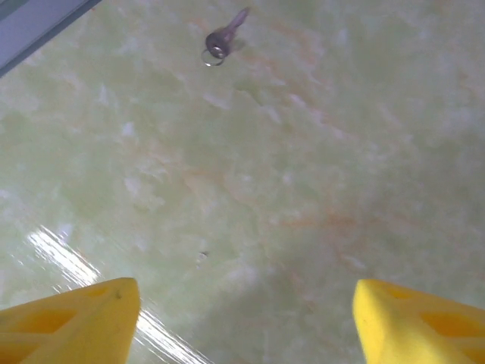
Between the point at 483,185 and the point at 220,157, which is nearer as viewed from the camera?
the point at 220,157

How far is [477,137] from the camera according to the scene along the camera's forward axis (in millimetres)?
311

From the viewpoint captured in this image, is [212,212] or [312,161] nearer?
[212,212]

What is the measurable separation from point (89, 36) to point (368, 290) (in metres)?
0.229

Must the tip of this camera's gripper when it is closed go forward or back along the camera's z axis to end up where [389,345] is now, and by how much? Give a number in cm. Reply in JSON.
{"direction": "back", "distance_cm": 2.2}

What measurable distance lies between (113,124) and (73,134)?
2.8 cm

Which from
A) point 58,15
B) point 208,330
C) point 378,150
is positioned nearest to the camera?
point 58,15

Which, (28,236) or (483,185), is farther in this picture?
(483,185)

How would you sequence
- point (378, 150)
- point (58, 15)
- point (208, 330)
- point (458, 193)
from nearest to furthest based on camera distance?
point (58, 15), point (208, 330), point (378, 150), point (458, 193)

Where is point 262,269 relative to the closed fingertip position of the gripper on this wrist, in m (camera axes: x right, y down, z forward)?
(0.016, 0.046, 0.162)

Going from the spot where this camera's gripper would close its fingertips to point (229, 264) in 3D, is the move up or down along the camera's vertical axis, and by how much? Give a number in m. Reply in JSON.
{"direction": "down", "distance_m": 0.040}

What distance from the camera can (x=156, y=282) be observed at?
23.4 cm

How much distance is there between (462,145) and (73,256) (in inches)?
14.76

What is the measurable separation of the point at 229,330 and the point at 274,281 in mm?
56

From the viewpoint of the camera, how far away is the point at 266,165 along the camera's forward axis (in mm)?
250

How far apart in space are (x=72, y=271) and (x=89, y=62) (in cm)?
15.1

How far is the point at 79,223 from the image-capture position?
215mm

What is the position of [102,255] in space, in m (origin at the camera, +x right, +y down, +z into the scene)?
(-0.105, 0.055, 0.221)

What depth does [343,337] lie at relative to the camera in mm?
288

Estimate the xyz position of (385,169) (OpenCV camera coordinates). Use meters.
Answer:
(0.136, -0.012, 0.283)

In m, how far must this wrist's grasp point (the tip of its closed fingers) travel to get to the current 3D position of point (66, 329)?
0.051

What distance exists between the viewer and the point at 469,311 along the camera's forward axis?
69 mm

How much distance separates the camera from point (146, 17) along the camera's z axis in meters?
0.214

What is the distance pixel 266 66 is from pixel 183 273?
0.590 ft

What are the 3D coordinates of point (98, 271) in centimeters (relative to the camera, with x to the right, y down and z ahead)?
(-10.8, 6.7, 22.1)

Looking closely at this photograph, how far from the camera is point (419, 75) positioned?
28.3cm

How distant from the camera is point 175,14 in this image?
0.718 ft
